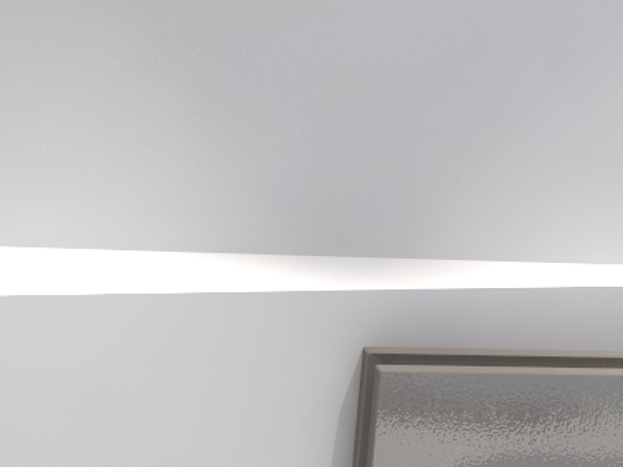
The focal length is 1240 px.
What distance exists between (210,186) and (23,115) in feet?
0.89

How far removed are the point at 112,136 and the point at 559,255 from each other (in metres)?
0.67

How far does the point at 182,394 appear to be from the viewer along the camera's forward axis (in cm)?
158

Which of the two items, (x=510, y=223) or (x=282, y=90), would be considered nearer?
(x=282, y=90)

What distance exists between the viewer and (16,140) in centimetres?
161

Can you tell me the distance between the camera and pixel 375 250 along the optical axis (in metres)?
1.76

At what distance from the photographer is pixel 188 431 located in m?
1.60

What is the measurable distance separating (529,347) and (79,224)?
632mm

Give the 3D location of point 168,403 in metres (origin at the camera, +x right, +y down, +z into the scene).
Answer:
(-0.18, 0.21, 1.58)

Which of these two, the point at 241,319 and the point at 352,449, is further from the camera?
the point at 352,449

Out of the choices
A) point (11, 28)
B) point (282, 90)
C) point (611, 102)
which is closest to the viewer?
point (11, 28)

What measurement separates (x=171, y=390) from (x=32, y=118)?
397 mm

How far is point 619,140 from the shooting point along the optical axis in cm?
180

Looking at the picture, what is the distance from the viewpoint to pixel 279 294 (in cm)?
159

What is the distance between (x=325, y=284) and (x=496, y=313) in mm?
242

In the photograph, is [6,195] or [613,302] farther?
[613,302]

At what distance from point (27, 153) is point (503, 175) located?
2.17ft

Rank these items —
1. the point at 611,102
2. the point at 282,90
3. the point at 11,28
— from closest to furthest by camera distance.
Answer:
the point at 11,28 → the point at 282,90 → the point at 611,102

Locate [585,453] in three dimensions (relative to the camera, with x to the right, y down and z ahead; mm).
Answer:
(349, 280, 1665)

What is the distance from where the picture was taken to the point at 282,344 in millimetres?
1608

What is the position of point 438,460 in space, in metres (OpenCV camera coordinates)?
(0.16, 0.28, 1.62)

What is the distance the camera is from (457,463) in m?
1.63

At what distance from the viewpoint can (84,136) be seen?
1624 mm
